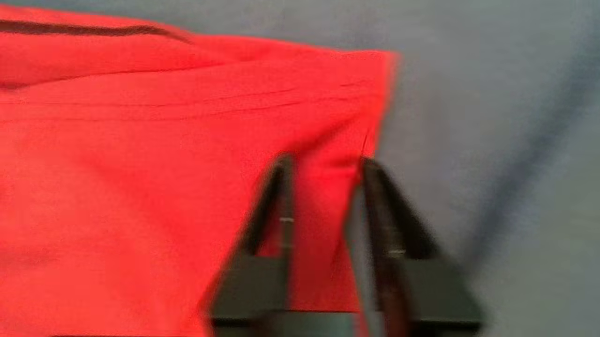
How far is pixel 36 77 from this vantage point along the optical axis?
0.137 metres

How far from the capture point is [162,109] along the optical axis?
13.3 cm

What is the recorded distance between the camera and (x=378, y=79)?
0.430 ft

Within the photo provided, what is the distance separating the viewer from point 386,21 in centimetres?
14.3

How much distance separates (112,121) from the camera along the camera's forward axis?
0.134m

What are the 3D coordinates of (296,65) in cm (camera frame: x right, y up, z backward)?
(-0.2, 4.5, -13.2)

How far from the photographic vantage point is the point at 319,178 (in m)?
0.124

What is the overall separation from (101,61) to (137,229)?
0.078 m

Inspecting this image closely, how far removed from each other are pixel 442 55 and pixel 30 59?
19.0 centimetres

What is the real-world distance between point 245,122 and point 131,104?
2.08 inches

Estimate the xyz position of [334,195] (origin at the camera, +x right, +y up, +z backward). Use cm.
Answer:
(1.4, -1.1, -12.3)

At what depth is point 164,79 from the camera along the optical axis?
134 mm

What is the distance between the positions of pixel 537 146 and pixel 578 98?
2.8cm

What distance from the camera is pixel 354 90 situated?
0.129 metres

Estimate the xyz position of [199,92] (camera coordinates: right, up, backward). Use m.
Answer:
(-0.045, 0.033, -0.133)

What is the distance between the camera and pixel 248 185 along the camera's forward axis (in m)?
0.129

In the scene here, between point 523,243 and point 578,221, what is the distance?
0.085 ft

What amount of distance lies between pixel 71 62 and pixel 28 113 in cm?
3.1
